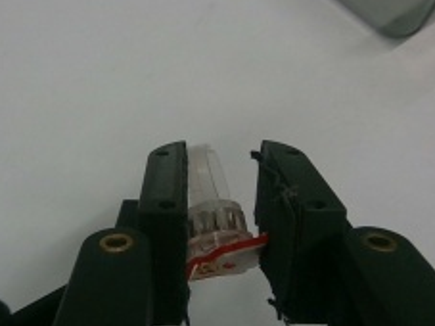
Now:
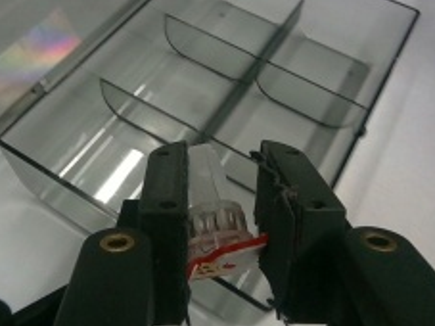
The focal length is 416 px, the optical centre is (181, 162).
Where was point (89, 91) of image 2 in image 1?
out of view
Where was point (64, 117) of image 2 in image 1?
out of view
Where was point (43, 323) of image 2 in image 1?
on the gripper
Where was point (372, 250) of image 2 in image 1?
on the gripper
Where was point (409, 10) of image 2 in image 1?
out of view
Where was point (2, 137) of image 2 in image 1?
out of view
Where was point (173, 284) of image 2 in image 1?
on the gripper
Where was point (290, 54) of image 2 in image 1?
out of view
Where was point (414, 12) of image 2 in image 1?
out of view
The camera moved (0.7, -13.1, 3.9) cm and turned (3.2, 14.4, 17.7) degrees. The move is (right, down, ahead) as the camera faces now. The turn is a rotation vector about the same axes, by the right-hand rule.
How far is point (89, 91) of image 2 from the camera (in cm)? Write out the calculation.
Same point in image 1: out of view, so can't triangulate
Estimated depth ≈ 20.5 cm
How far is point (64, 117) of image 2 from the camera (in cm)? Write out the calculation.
Same point in image 1: out of view, so can't triangulate
Estimated depth ≈ 19.7 cm
